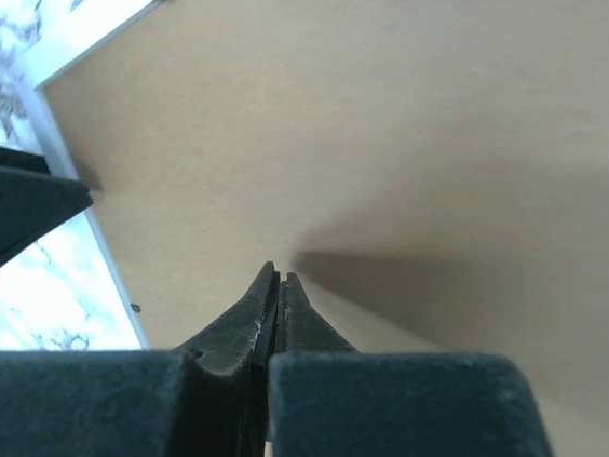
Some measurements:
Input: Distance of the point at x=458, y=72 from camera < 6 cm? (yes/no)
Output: no
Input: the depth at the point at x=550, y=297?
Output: Roughly 12.5 cm.
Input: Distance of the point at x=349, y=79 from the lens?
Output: Depth: 13.1 cm.
